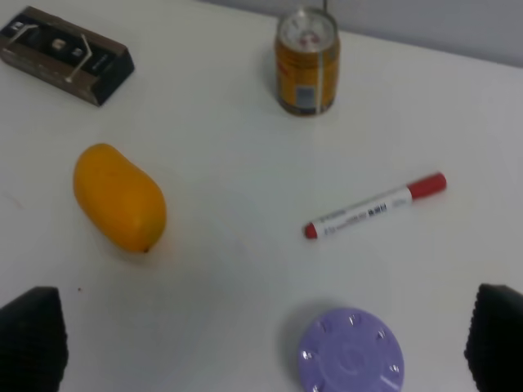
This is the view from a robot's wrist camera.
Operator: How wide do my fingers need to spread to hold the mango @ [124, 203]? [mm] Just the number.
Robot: 62
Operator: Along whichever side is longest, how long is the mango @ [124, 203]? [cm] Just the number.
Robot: 10.6
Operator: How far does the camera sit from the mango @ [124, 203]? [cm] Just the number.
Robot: 41.7
